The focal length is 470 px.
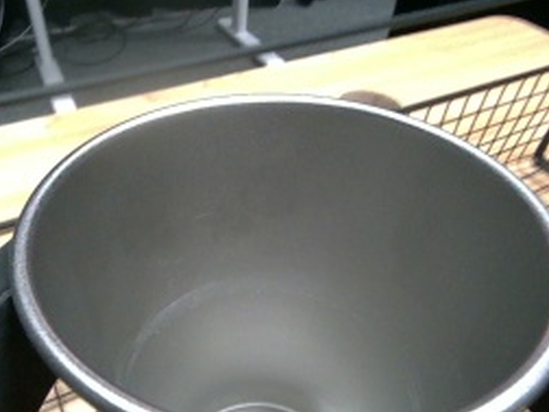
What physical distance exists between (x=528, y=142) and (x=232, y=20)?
1.745 m

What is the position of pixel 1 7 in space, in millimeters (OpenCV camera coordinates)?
(-937, -682, 1540)

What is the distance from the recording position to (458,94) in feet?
0.781

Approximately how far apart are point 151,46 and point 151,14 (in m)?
0.282

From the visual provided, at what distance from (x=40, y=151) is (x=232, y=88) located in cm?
14.9

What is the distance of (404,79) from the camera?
398mm

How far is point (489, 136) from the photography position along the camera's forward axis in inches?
13.74

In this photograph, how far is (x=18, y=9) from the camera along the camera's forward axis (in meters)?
1.602

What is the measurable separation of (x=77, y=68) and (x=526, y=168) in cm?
155.3

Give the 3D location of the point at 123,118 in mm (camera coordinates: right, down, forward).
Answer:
(-105, -61, 320)

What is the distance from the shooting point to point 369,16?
2093 millimetres

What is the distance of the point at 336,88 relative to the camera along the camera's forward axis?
377 mm

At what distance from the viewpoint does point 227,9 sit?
2021 millimetres

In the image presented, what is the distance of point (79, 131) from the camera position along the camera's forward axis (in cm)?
30.5

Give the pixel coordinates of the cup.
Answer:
[295,286]

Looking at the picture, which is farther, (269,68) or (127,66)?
(127,66)
